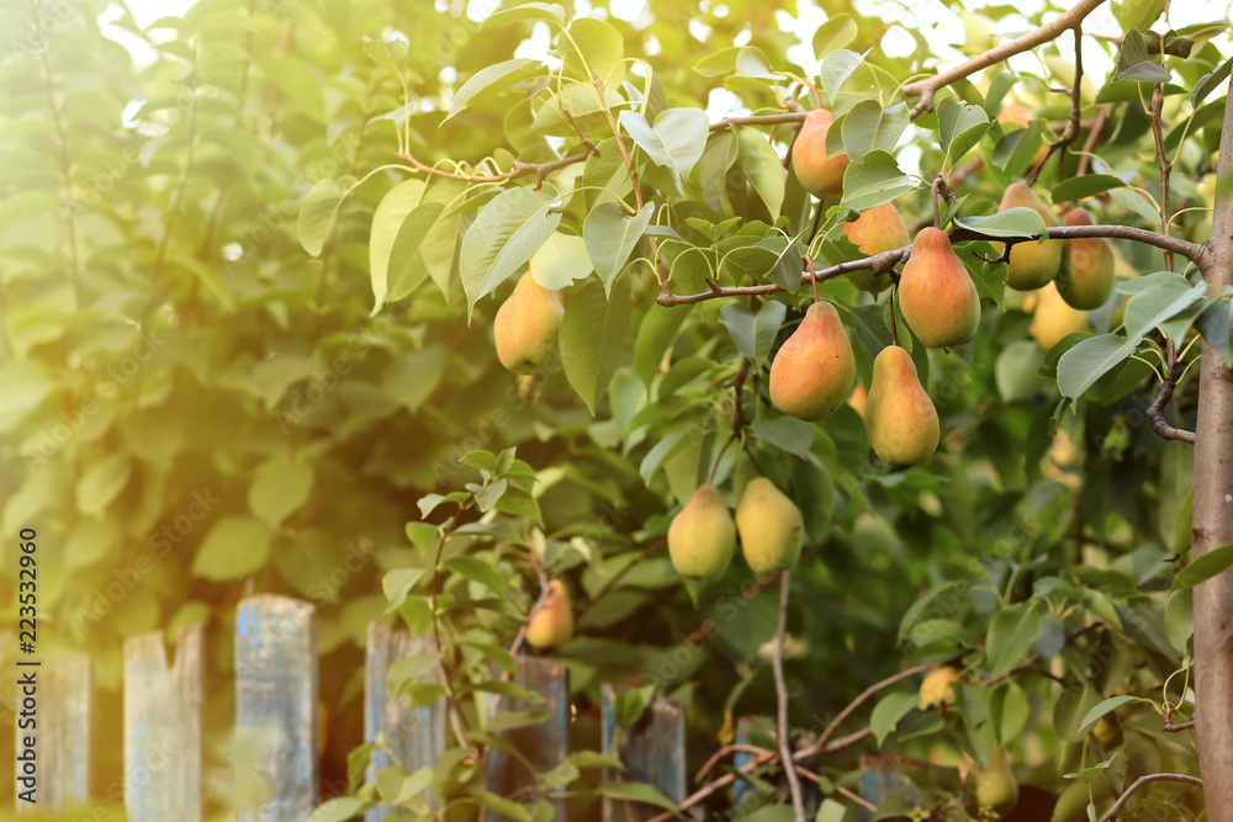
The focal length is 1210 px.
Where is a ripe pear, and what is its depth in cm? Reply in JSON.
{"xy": [938, 292], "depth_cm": 86.0}
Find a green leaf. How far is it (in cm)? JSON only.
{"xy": [594, 338], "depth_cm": 95.1}
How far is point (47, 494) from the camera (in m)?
1.567
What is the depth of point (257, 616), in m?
1.388
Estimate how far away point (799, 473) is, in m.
1.263
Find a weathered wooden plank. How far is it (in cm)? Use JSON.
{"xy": [56, 736], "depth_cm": 153.5}
